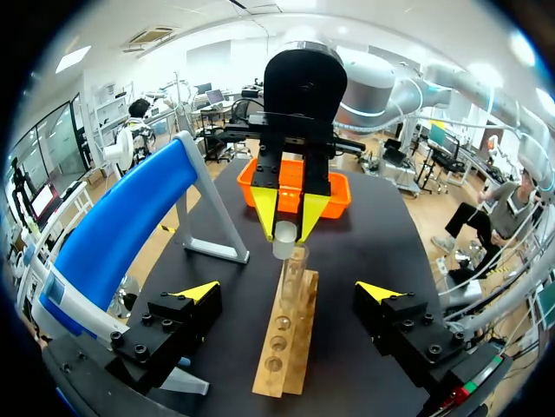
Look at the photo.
Where in the image can you see a rack? <286, 340>
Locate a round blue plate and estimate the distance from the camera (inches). Not in view
